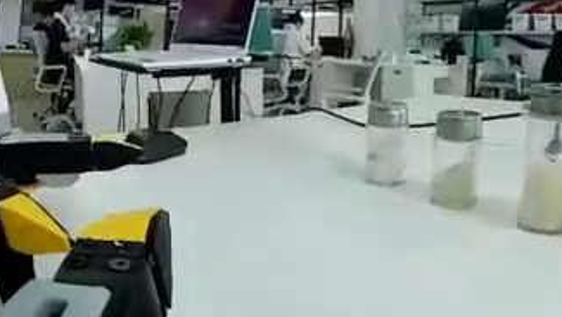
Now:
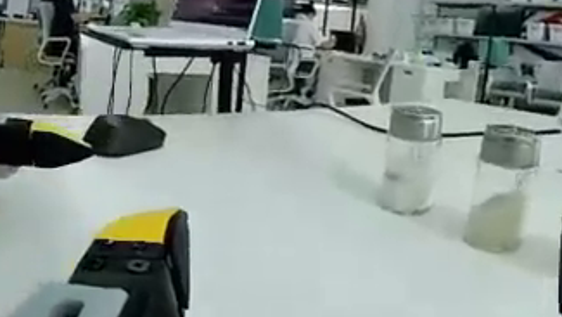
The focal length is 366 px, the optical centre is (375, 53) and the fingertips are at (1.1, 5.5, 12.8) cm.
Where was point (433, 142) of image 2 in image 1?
[402, 128]
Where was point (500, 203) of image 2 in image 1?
[464, 175]
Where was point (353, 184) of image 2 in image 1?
[345, 169]
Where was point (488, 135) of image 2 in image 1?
[440, 118]
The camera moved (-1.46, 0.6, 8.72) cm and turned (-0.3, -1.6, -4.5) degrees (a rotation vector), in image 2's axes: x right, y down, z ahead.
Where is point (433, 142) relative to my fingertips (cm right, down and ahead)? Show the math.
Match in image 1: (402, 128)
Lens distortion: small
With the camera's turn undone = (402, 128) rotated by (0.3, 1.6, 4.5) degrees = (406, 128)
Disparity in x = 406 - 433 = -27 px
Pixels from centre = 406 - 375 = 31 px
Depth = (focal length * move right - pixels from centre * move ahead) / disparity = (366 * (-1.46) - 31 * 8.72) / (-27) = (-534.36 - 270.32) / (-27) = -804.68 / (-27) = 29.8 cm
Right of the camera ≈ 4.8 cm
Down from the camera ≈ 7.5 cm
Offset = (right, down, depth) - fingertips = (4.8, 7.5, 29.8) - (1.1, 5.5, 12.8) = (3.7, 2.0, 17.0) cm
Between the fingers? no
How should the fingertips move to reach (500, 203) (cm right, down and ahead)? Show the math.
Match in image 1: (464, 175)
Lens distortion: too large to triangulate
Depth ≈ 22.9 cm
Right of the camera ≈ 8.7 cm
Down from the camera ≈ 10.5 cm
Offset = (right, down, depth) - fingertips = (8.7, 10.5, 22.9) - (1.1, 5.5, 12.8) = (7.6, 5.0, 10.1) cm
Between the fingers? no
